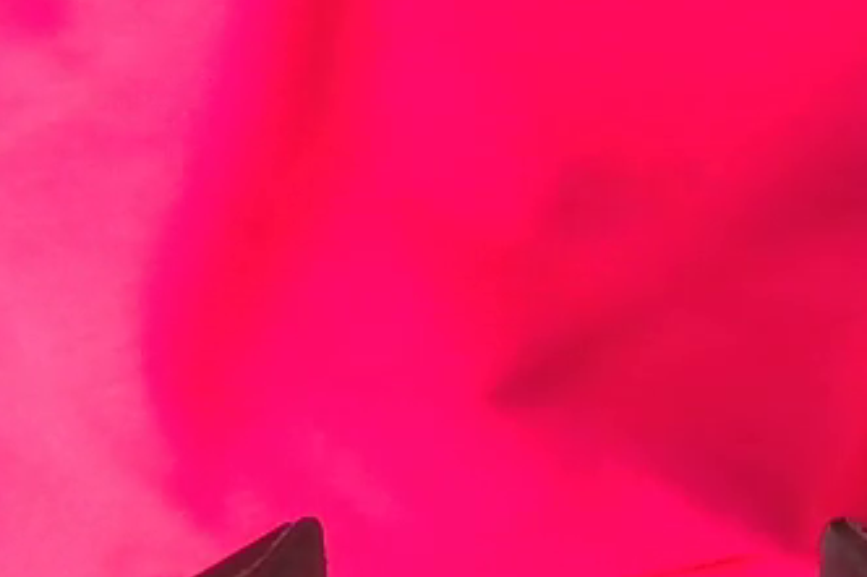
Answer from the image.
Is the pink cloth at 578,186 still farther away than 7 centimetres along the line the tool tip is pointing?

No.

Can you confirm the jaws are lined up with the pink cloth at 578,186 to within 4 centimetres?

Yes.

